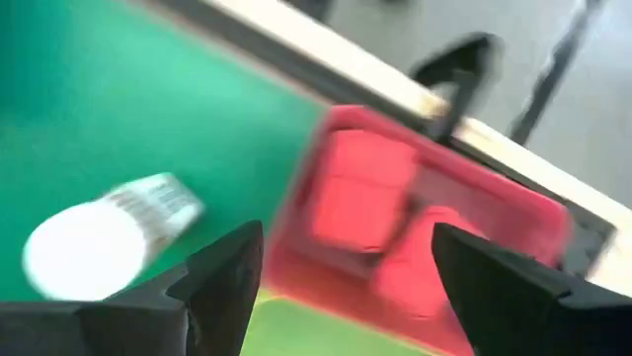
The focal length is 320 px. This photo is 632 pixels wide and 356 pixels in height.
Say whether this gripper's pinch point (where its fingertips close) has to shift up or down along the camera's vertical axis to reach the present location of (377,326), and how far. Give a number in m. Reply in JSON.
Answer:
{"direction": "down", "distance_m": 0.076}

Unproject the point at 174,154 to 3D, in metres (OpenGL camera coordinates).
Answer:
(-0.112, 0.019, -0.245)

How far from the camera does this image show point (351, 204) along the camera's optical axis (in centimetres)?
17.6

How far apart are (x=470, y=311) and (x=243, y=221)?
19.8 cm

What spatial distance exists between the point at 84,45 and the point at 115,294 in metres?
0.189

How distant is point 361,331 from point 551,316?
24.1cm

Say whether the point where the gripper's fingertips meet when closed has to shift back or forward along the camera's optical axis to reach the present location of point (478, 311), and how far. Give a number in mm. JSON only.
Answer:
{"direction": "back", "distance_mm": 27}

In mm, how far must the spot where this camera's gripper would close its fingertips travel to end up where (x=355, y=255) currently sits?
103

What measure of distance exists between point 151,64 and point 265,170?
114mm

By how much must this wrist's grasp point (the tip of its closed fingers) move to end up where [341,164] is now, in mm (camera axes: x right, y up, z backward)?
(1, 27, -65)

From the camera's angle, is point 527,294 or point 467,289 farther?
point 467,289

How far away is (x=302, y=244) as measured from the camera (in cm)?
20.4

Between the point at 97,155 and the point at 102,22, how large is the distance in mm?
97

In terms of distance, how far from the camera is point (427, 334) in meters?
0.214

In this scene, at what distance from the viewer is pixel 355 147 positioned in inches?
6.83

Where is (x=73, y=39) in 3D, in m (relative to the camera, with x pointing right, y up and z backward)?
(-0.179, 0.102, -0.230)

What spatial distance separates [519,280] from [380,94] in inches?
7.47

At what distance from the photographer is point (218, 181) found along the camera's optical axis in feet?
0.822

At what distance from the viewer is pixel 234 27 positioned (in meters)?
0.231

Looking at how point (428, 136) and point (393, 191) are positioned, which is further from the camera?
point (428, 136)

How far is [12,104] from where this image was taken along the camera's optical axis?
9.13 inches

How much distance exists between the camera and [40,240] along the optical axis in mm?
143

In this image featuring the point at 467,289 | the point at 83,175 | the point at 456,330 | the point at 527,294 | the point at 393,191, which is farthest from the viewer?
the point at 83,175

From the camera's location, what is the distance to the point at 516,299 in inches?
2.71

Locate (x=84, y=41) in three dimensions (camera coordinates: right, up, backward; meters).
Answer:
(-0.172, 0.101, -0.231)

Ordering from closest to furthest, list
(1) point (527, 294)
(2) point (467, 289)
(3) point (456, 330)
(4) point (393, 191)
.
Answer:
(1) point (527, 294)
(2) point (467, 289)
(4) point (393, 191)
(3) point (456, 330)
